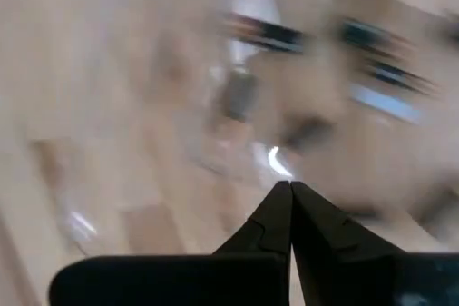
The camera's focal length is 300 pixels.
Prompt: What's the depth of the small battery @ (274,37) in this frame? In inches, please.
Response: 7.2 in

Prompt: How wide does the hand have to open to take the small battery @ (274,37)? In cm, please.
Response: 1.5 cm

